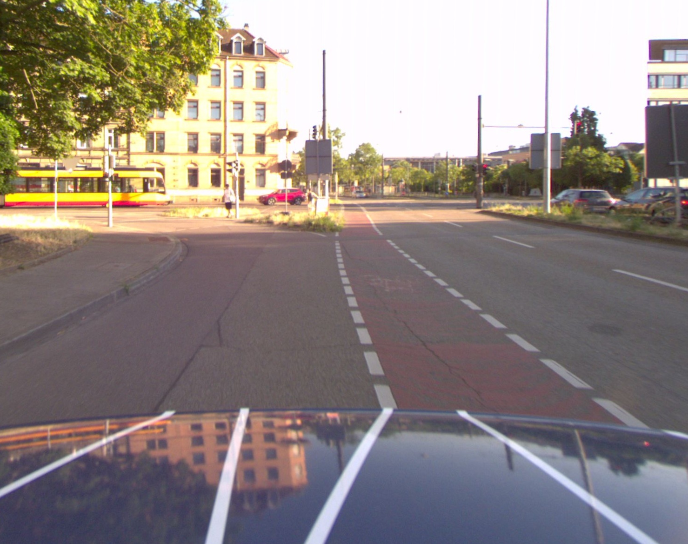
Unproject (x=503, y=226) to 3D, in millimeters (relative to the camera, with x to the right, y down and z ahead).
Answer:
(6125, -1978, 19052)

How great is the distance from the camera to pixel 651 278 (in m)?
8.97

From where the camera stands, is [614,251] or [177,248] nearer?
[177,248]

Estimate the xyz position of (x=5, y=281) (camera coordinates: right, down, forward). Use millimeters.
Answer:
(-5584, 255, 6092)

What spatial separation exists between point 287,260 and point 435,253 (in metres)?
3.80

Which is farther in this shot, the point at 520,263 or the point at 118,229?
the point at 118,229

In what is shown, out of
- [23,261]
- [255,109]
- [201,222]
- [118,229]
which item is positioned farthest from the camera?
[255,109]

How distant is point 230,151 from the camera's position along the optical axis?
134 ft

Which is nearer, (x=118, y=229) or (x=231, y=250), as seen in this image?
(x=231, y=250)

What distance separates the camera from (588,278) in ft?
29.2

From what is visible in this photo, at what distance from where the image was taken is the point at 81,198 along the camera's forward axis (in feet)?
96.1

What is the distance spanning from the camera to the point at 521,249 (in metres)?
12.5

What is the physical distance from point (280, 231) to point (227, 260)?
22.7 ft

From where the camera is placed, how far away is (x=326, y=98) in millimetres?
26429

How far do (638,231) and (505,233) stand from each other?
3492mm

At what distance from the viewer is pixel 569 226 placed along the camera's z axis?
1725cm

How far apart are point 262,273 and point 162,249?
393 cm

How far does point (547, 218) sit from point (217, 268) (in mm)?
15518

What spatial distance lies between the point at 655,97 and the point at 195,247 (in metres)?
74.6

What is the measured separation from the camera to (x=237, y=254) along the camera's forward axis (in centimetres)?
1104

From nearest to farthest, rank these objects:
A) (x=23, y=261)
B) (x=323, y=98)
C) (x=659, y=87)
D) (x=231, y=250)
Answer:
(x=23, y=261)
(x=231, y=250)
(x=323, y=98)
(x=659, y=87)

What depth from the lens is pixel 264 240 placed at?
14.3 metres

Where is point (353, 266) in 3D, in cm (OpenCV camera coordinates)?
(11, -12, 962)
